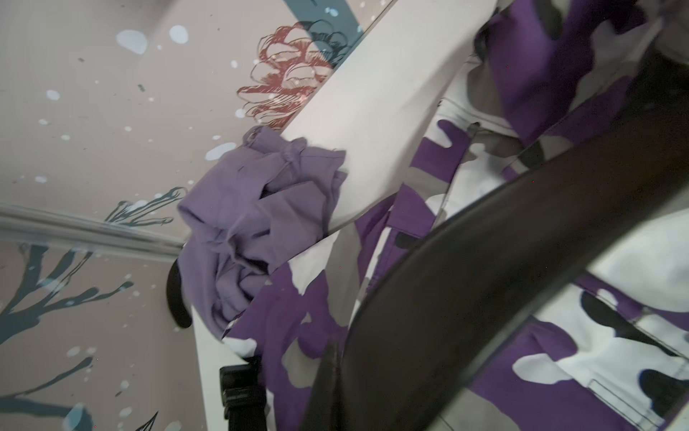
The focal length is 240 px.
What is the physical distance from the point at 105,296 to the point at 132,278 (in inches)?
2.28

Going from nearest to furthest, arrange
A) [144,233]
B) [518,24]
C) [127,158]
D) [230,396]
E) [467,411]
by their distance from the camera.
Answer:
[518,24], [467,411], [230,396], [127,158], [144,233]

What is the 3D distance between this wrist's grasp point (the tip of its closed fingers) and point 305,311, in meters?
0.186

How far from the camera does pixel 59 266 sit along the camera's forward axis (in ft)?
1.401

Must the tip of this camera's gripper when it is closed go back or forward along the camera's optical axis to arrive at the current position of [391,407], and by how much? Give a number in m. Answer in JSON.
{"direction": "back", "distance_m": 0.043}

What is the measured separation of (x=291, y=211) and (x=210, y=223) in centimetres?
13.4

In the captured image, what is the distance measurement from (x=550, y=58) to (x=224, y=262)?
455 millimetres

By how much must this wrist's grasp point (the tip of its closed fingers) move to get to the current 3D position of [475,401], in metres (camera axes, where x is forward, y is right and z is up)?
(0.119, 0.117, -0.108)

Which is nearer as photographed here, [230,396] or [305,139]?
[230,396]

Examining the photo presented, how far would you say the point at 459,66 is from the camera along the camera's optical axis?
333 mm

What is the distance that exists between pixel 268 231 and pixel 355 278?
0.433 feet

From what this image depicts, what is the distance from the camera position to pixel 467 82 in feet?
0.888

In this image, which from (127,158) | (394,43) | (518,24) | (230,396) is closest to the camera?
(518,24)

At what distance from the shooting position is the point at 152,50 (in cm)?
36.6

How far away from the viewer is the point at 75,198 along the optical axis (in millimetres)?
444

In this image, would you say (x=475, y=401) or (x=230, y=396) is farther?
(x=230, y=396)

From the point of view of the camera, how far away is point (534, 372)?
20.2 cm

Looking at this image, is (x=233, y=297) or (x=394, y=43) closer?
(x=233, y=297)

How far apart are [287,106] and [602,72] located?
472mm

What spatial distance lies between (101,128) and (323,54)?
15.85 inches

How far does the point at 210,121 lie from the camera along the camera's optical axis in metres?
0.469

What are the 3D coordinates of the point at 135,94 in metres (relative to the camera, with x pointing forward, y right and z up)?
(0.390, -0.336, 0.176)

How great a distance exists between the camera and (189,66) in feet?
1.311

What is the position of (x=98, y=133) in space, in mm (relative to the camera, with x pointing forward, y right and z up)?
(399, -405, 119)

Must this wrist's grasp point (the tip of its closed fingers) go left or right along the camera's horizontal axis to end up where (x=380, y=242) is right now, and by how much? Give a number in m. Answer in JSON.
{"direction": "right", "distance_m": 0.038}

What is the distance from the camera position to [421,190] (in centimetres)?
25.2

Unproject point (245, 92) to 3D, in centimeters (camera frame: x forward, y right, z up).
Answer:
(46.3, -18.5, 21.2)
